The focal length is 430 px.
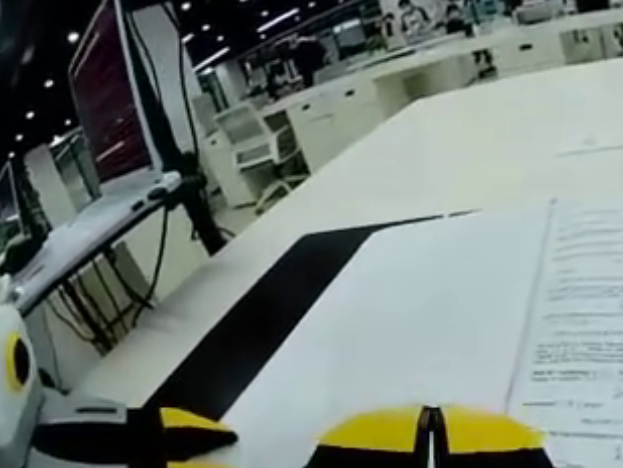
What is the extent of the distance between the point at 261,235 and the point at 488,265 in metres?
0.368

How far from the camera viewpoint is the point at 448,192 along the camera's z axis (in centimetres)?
44.1

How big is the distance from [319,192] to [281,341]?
0.357m

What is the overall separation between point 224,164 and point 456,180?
130.15 inches

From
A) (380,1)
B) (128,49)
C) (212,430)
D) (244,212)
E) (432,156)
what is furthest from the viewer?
(380,1)

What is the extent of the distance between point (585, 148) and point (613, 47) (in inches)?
177.95

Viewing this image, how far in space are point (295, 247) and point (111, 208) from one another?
0.782 feet

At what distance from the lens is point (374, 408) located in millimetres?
213

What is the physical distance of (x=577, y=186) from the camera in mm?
326

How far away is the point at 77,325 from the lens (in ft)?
5.166

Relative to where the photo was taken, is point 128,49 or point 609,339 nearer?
point 609,339

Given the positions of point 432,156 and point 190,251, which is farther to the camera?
point 190,251

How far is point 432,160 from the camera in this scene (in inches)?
22.26

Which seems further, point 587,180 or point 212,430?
point 587,180

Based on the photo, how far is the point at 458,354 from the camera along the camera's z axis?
0.217 m

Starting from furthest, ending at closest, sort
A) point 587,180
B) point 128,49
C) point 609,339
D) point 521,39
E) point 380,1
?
point 380,1, point 521,39, point 128,49, point 587,180, point 609,339

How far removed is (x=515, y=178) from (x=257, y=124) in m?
3.038

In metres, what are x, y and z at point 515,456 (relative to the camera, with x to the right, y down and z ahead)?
(0.038, 0.046, 0.070)

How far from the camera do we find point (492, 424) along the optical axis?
8.5 centimetres

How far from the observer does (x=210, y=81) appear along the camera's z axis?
5482mm

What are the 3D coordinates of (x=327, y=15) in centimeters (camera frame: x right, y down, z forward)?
(8.7, -309.6, 552.7)

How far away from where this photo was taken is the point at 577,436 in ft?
0.441

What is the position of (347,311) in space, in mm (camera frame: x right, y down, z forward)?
(26, 59, 318)
